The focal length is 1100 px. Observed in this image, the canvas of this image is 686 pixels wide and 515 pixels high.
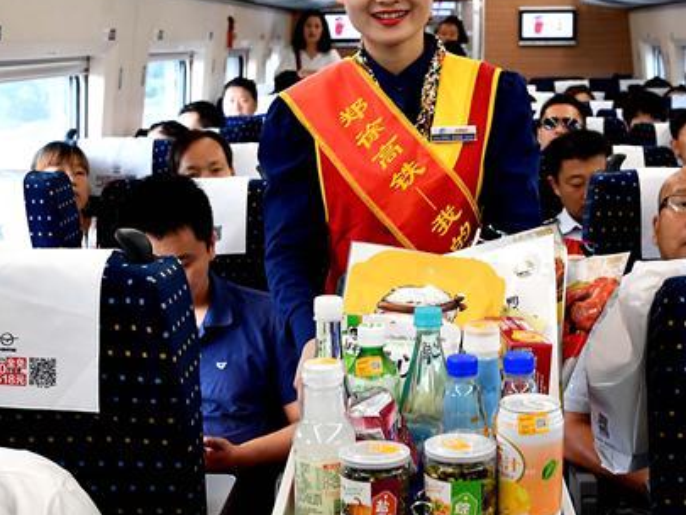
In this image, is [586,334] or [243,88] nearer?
[586,334]

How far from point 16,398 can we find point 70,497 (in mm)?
271

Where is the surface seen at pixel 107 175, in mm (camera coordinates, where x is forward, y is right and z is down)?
(6330, -1300, -453)

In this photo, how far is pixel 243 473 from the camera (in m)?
3.03

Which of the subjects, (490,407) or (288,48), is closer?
(490,407)

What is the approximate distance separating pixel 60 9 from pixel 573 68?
12.9 m

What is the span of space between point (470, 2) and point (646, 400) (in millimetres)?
17163

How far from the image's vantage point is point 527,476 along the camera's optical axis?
1496 millimetres

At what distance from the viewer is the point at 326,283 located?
2607 mm

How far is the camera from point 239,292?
3434 mm

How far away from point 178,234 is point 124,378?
4.70 ft

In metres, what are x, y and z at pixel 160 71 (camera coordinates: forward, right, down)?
(11.92, -1.90, -1.94)

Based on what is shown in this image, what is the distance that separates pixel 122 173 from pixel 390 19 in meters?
4.10

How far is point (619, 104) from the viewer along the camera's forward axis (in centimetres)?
1145

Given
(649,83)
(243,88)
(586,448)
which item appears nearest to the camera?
(586,448)

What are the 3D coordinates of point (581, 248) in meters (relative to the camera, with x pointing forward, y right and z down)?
(3.46, 0.76, -0.03)

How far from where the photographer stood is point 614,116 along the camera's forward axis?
9952 mm

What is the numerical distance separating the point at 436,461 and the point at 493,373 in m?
0.23

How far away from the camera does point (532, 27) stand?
60.0 ft

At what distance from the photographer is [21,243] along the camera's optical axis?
420 centimetres

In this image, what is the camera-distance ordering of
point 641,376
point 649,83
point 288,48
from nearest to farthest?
point 641,376, point 649,83, point 288,48

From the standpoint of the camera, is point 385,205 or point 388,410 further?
point 385,205

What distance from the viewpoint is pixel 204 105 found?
26.4 feet
